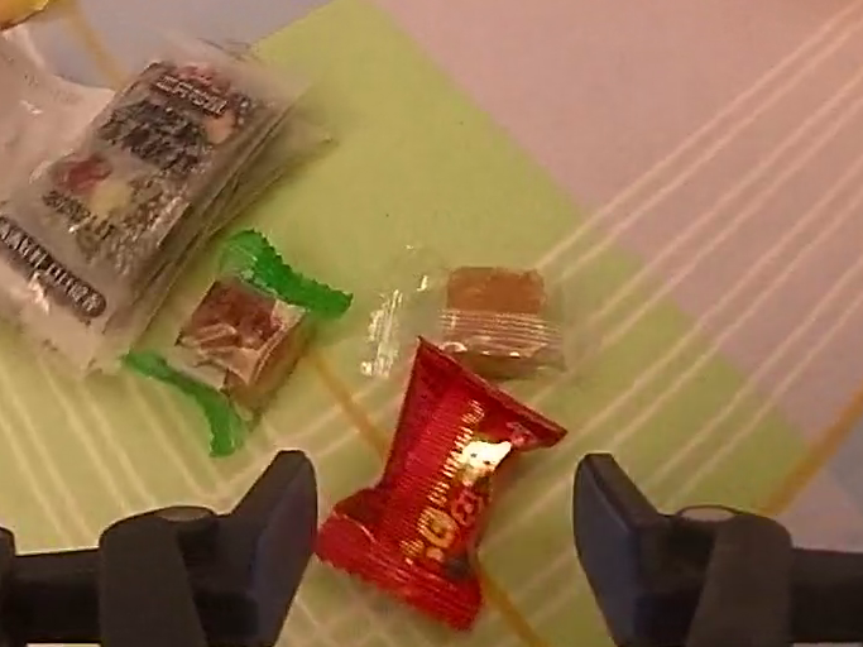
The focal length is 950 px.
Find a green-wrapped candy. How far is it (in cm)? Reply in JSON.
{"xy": [239, 334], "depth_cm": 18.5}
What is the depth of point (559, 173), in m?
0.224
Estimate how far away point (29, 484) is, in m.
0.180
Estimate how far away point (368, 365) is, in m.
0.197
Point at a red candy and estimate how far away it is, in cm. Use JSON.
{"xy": [440, 499], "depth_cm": 16.4}
